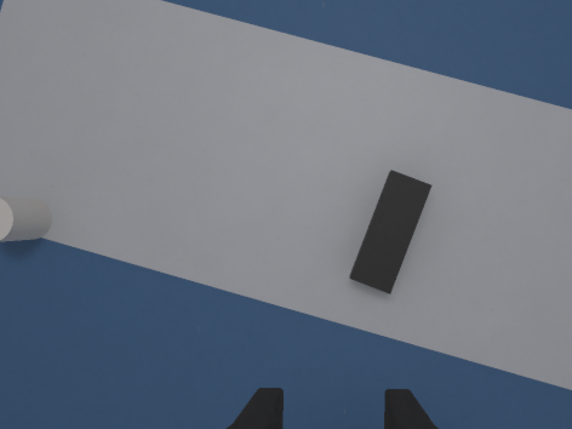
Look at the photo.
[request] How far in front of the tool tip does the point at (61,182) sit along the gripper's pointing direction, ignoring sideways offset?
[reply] Estimated 295 millimeters.
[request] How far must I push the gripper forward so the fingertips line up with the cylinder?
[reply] Roughly 248 millimeters ahead of the tips.
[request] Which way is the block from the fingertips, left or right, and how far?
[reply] Estimate: 42 millimeters to the right.
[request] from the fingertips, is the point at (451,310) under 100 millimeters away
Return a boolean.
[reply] false
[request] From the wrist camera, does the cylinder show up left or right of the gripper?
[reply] Easy: left.
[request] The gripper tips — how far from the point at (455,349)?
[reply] That's about 306 millimeters.
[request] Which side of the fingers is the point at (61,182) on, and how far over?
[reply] Estimate: 223 millimeters to the left.
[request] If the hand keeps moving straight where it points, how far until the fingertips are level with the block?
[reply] 262 millimeters ahead.
